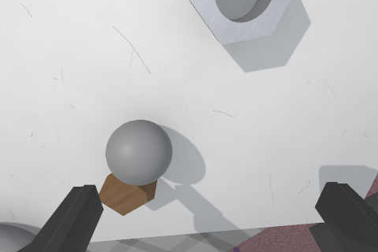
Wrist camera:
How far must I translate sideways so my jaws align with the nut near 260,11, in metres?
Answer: Estimate: 0.021 metres right.
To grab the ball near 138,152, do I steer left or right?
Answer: Going by the photo, left.
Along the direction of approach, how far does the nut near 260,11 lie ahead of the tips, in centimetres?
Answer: About 3.1 centimetres along the axis.
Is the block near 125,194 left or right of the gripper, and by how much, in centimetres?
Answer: Roughly 5.5 centimetres left.
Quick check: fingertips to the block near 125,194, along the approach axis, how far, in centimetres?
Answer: I'd say 3.1 centimetres.
